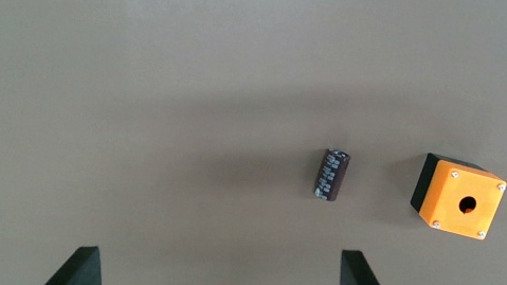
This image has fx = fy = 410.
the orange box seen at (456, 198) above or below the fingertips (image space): above
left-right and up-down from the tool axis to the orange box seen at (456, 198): right: 25.7 cm and down: 8.1 cm
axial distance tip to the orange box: 30.9 cm
